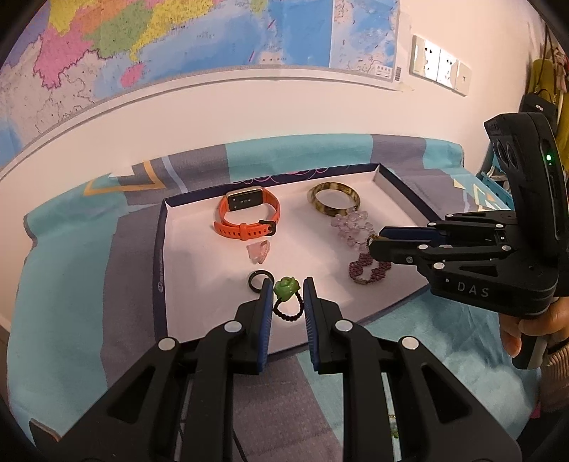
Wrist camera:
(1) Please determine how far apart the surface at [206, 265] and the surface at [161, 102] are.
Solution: About 0.222 m.
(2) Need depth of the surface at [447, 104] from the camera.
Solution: About 0.356 m.
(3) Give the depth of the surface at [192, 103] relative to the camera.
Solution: About 0.237 m.
